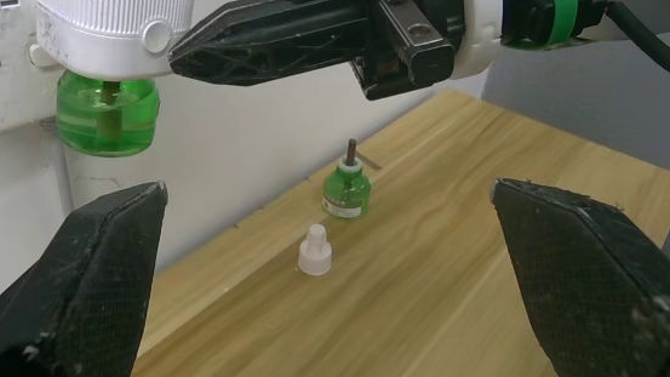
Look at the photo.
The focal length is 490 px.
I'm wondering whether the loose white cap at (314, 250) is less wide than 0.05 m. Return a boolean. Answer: True
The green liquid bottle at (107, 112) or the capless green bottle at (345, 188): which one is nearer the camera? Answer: green liquid bottle
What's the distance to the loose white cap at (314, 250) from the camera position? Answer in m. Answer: 0.42
